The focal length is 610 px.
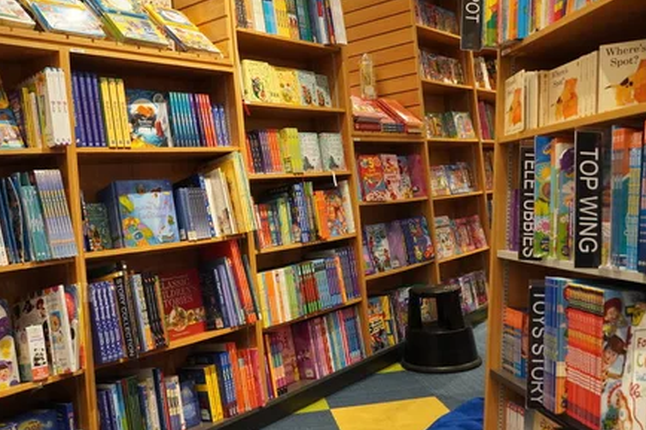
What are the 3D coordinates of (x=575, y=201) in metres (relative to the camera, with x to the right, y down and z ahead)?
(0.67, -0.04, 1.65)

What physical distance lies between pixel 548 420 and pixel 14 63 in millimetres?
2324

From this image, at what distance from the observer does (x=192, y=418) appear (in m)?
2.75

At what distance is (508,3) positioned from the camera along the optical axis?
2.03 meters

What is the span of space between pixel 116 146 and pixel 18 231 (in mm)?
527

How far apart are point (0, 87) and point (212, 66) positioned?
0.93m

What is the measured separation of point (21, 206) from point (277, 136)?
1.49m

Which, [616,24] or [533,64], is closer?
[616,24]

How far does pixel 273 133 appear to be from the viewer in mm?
3221

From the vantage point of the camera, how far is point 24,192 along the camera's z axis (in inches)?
81.0

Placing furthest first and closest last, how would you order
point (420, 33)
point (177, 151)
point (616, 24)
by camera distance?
point (420, 33) > point (177, 151) > point (616, 24)

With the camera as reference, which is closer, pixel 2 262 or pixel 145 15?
pixel 2 262

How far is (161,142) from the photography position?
2632 millimetres

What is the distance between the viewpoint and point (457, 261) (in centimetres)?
514

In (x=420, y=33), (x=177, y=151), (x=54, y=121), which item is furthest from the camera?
(x=420, y=33)

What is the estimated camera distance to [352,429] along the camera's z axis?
2907 millimetres

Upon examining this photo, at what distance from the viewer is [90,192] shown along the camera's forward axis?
2605 millimetres

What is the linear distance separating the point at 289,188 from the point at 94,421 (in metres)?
1.55

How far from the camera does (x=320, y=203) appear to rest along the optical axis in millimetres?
3422

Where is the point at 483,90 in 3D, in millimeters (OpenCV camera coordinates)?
(1348, -1060, 5177)

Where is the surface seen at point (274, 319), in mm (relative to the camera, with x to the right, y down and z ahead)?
(-247, 526, 3107)

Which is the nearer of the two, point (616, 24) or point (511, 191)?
point (616, 24)

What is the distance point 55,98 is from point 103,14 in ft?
1.67
